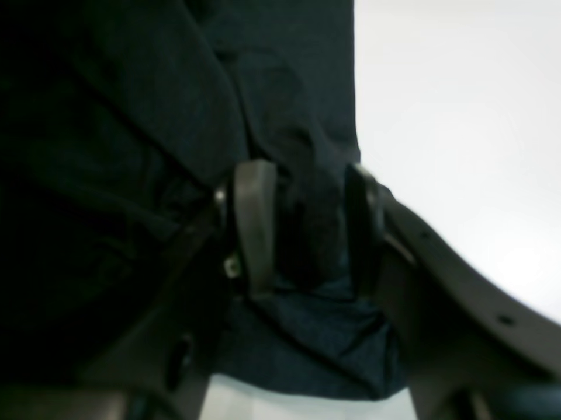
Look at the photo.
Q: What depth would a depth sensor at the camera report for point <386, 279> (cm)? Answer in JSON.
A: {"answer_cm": 8.5}
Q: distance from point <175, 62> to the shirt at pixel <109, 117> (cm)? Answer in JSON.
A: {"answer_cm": 4.3}
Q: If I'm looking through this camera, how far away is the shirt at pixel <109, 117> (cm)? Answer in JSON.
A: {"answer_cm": 16.6}
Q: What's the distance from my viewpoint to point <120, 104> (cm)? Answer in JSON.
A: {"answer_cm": 16.3}
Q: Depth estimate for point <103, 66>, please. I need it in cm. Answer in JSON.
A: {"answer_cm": 16.5}
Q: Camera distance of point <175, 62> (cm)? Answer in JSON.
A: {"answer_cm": 16.4}
